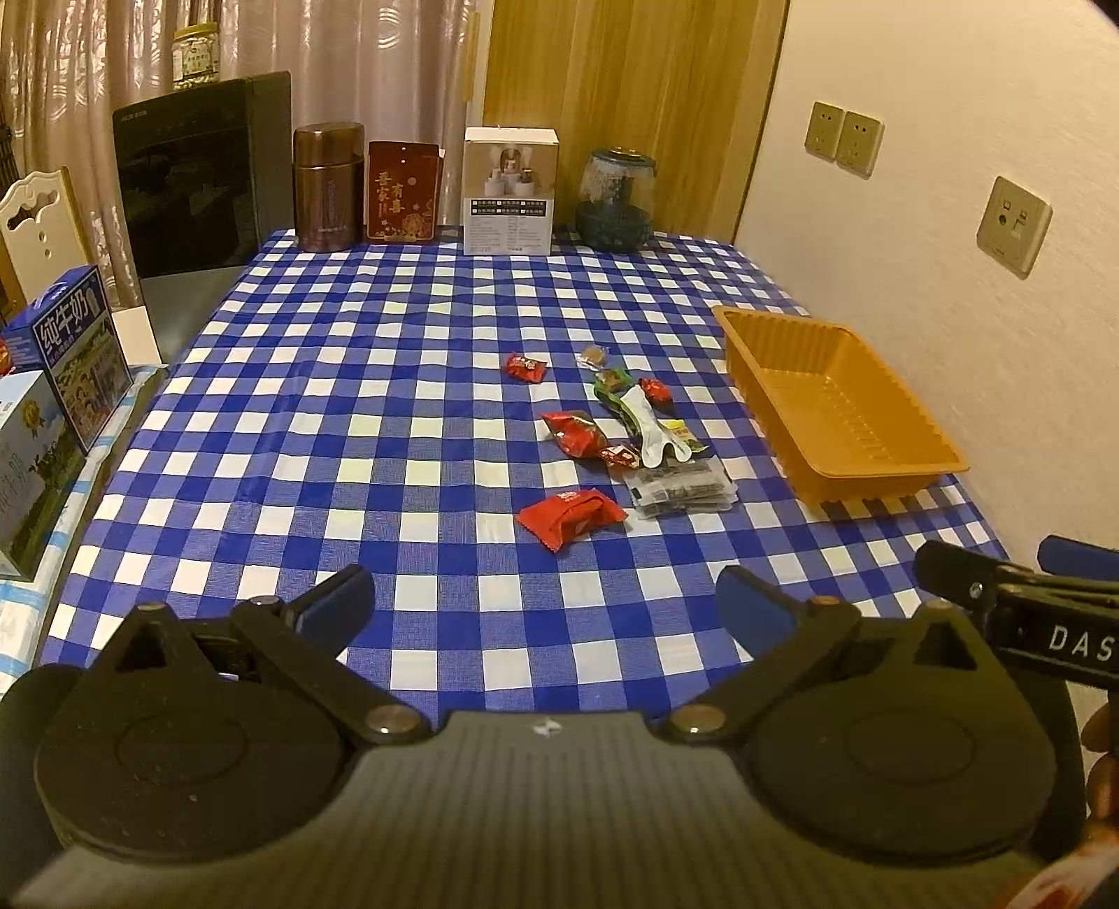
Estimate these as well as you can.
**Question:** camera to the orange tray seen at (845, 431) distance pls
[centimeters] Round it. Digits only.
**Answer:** 52

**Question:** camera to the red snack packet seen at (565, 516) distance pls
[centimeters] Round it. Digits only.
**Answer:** 36

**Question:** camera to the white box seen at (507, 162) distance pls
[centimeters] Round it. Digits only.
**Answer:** 67

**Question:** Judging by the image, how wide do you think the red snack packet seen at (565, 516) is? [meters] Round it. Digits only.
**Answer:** 0.03

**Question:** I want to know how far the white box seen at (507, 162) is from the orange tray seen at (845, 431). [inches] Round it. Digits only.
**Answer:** 23

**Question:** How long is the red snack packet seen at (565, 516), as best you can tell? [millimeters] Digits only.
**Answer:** 61

